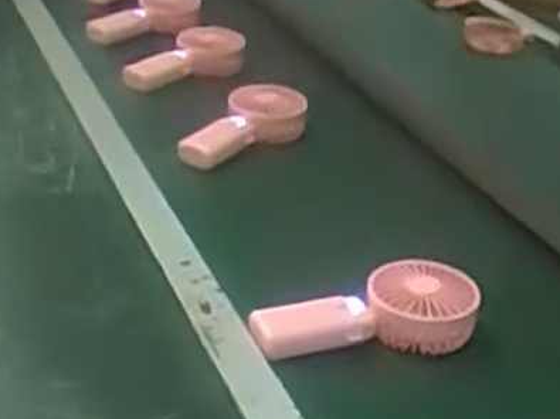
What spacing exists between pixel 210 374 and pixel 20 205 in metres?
0.29

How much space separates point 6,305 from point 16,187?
215mm

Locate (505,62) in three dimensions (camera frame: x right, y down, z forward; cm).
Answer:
(31.5, -20.6, 149.9)

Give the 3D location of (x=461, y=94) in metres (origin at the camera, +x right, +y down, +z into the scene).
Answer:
(0.253, -0.161, 1.490)

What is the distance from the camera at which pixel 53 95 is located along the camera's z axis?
119.0 centimetres

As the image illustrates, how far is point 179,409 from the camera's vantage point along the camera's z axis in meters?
0.70

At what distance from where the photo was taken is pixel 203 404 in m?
0.71

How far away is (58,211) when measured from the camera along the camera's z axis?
939 mm

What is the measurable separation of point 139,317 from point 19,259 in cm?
12.3

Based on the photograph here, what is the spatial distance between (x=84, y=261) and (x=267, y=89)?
39.4 centimetres

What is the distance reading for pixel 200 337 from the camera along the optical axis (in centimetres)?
79.5

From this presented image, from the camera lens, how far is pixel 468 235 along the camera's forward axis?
1.03 meters

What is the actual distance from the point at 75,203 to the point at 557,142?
2.373 feet

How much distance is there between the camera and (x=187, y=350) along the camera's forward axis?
76.8 cm

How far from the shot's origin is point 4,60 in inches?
50.06

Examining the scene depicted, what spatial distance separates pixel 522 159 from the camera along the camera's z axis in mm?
1434

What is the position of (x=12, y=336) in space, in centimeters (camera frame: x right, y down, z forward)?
(-19.1, 9.0, 74.3)
